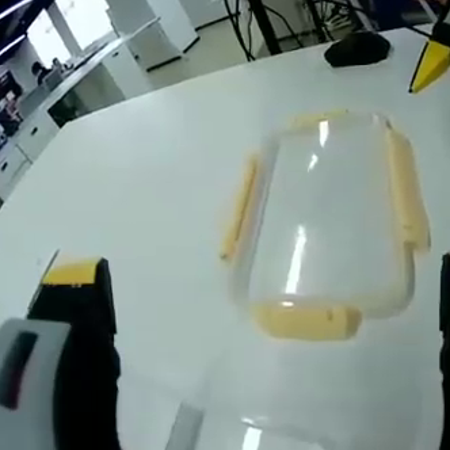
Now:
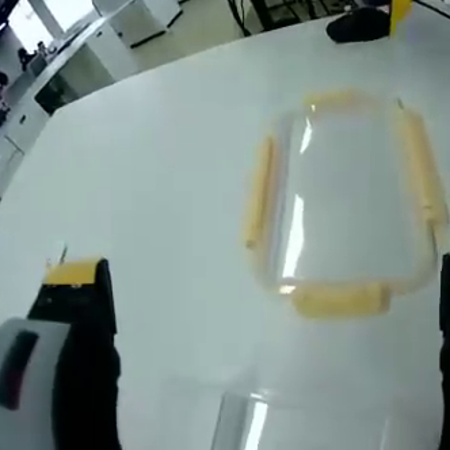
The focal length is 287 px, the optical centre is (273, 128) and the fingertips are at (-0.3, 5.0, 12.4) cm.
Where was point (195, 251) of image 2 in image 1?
[174, 261]
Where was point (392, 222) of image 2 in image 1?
[369, 243]
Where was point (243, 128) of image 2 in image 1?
[234, 146]
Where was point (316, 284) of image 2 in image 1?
[285, 301]
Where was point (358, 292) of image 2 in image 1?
[324, 312]
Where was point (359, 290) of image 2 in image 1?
[326, 311]
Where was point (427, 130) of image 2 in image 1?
[414, 153]
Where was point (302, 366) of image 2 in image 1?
[262, 386]
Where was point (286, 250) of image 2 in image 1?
[260, 264]
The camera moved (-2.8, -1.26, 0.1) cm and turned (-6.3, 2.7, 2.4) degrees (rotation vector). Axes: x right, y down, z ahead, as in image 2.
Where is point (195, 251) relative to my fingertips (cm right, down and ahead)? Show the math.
In image 1: (174, 261)
Lens distortion: too large to triangulate
Estimated depth ≈ 25.0 cm
Right of the camera ≈ -7.4 cm
Down from the camera ≈ 11.8 cm
Offset = (right, down, depth) - fingertips = (-7.4, 11.8, 25.0) - (-0.3, 5.0, 12.4) = (-7.1, 6.8, 12.6) cm
Is that point where the fingertips would close? no
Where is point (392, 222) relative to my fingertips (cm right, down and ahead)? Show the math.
In image 1: (369, 243)
Lens distortion: too large to triangulate
Estimated depth ≈ 20.0 cm
Right of the camera ≈ 9.2 cm
Down from the camera ≈ 7.3 cm
Offset = (right, down, depth) - fingertips = (9.2, 7.3, 20.0) - (-0.3, 5.0, 12.4) = (9.5, 2.3, 7.6) cm
Is that point where the fingertips would close? no
